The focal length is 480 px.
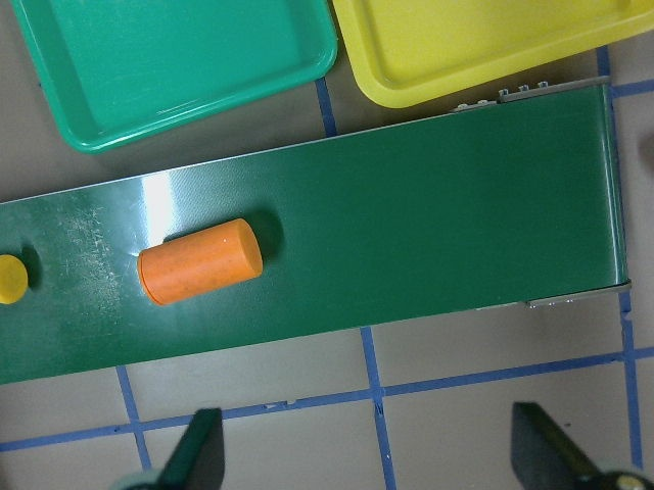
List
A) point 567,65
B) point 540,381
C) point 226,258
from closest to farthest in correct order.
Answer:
point 226,258
point 567,65
point 540,381

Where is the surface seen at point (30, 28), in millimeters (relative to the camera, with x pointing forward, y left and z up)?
(399, 253, 184)

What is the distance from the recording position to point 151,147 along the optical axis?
17.04 inches

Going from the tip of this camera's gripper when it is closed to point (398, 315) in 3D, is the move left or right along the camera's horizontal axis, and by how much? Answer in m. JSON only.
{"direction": "right", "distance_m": 0.042}

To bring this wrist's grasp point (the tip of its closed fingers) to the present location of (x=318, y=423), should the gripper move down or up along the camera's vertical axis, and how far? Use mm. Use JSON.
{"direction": "down", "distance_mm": 119}

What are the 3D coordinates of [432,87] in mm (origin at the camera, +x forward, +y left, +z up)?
(382, -83, 127)

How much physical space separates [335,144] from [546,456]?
0.273 m

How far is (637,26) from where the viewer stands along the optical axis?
14.37 inches

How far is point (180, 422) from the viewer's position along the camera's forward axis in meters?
0.479

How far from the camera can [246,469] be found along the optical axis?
0.485m

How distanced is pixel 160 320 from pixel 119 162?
0.512 ft

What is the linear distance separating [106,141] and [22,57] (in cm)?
11.7

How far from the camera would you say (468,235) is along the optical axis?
0.361 metres

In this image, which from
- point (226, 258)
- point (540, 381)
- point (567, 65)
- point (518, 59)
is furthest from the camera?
point (540, 381)

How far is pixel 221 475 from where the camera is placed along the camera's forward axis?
14.4 centimetres

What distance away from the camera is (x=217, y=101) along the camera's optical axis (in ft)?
1.309

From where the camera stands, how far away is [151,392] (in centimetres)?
47.6

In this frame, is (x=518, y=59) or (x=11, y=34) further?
(x=11, y=34)

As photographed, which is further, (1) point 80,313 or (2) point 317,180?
(1) point 80,313

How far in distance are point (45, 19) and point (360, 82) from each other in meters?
0.279

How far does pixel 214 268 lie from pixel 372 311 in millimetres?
126

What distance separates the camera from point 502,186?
0.354 metres

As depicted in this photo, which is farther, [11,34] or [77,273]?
[11,34]

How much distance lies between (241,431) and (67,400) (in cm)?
18.1

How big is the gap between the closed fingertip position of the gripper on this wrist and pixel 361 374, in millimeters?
307

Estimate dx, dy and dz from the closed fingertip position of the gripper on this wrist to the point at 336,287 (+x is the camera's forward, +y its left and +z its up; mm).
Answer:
(214, 6, 24)

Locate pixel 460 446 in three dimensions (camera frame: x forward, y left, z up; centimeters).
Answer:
(46.7, -12.9, -19.8)
